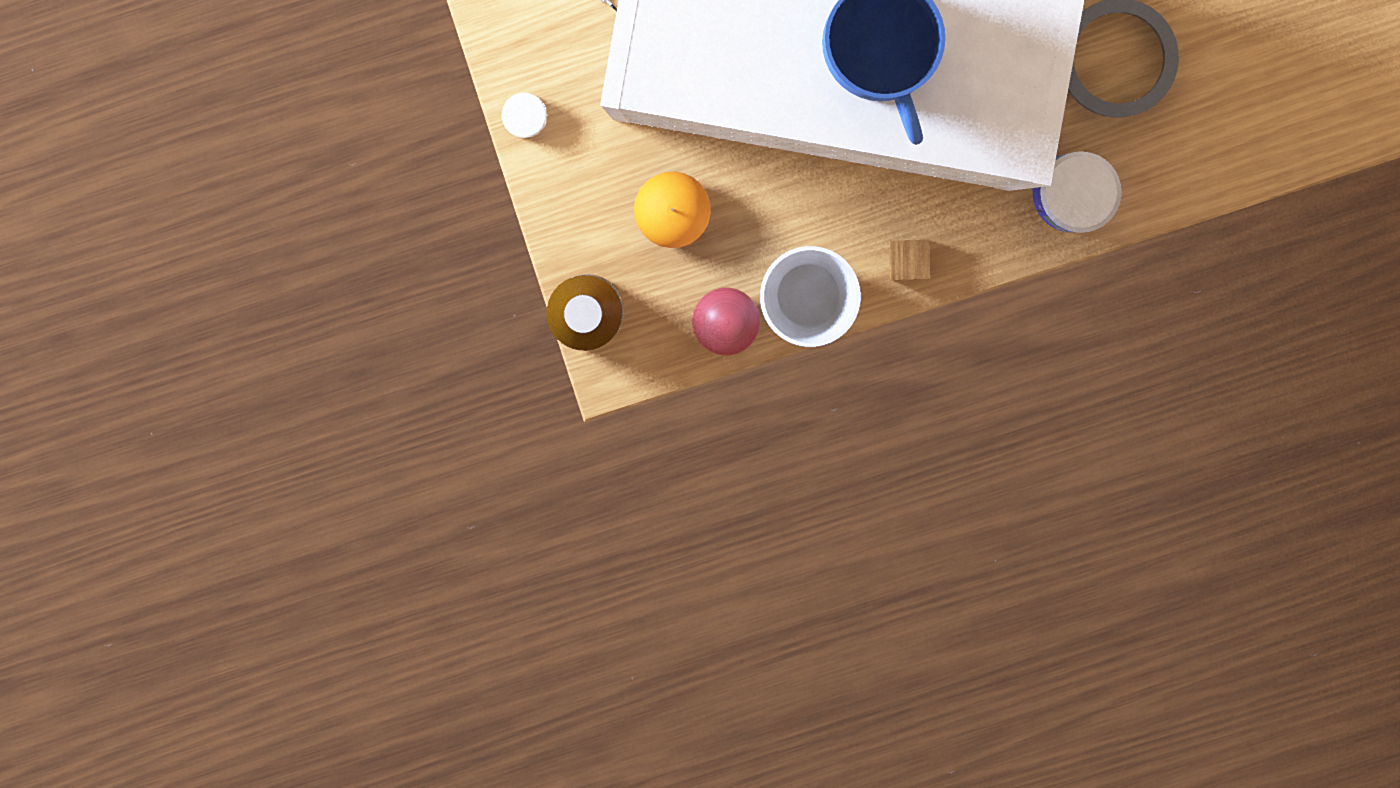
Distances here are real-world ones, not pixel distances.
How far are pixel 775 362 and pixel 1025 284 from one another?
0.256 meters

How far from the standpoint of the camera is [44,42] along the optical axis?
5.598 meters

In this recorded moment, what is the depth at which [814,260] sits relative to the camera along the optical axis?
4760 millimetres

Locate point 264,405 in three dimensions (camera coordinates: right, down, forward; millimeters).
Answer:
(-425, 11, 5608)

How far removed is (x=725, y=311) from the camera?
473.8 centimetres

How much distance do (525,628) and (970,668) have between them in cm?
43.7

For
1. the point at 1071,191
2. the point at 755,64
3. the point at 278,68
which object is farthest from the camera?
the point at 278,68

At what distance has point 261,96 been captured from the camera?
5.599 meters

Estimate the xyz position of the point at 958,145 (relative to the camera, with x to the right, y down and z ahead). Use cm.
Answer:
(19.0, -18.2, 421.4)

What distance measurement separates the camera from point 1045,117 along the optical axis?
421.3cm

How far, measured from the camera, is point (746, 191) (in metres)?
4.790

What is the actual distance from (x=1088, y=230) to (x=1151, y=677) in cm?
103.6

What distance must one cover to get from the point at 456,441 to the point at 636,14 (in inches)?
57.00

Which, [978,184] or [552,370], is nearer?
[978,184]

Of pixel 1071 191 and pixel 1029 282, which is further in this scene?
pixel 1029 282

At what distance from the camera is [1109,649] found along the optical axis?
561.4 cm

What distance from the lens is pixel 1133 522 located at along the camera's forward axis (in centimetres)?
561.1
